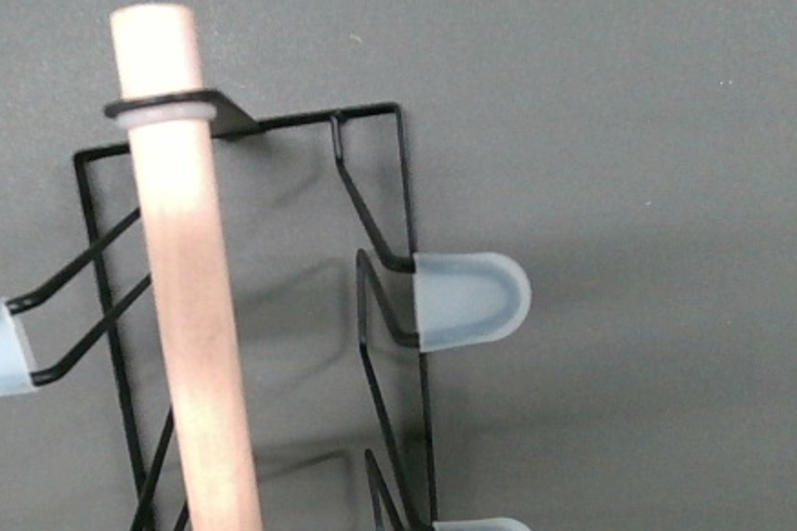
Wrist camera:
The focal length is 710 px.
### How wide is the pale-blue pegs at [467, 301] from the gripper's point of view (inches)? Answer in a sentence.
From the image, the width of the pale-blue pegs at [467, 301] is estimated at 1.0 in.

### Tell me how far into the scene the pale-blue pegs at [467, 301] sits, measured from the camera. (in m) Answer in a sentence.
The pale-blue pegs at [467, 301] lies at roughly 0.149 m from the camera.

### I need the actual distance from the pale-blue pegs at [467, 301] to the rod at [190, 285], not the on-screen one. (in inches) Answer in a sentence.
Going straight from the pale-blue pegs at [467, 301] to the rod at [190, 285] covers 2.4 in.

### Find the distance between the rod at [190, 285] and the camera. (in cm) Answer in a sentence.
Relative to the camera, the rod at [190, 285] sits at a depth of 12.2 cm.

